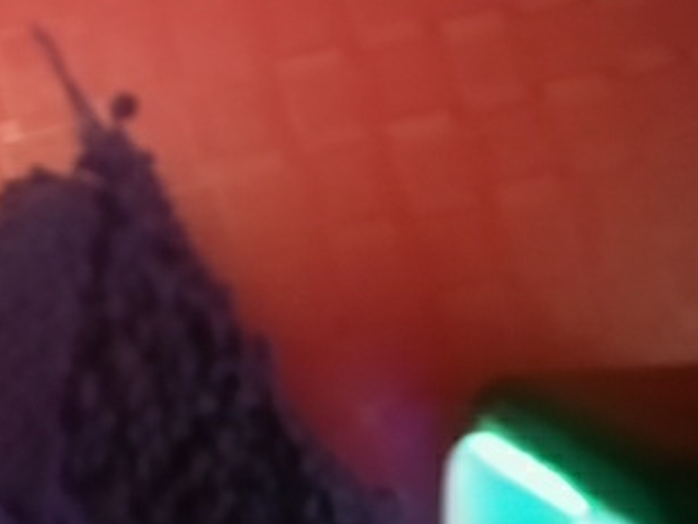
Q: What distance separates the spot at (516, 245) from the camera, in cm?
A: Approximately 7.5 centimeters.
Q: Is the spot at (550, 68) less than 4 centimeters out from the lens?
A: No.
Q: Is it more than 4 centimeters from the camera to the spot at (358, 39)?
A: Yes.
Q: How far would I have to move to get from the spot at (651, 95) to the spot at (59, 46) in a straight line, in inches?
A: Approximately 2.3 inches.
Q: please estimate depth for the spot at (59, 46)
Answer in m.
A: Approximately 0.066 meters.
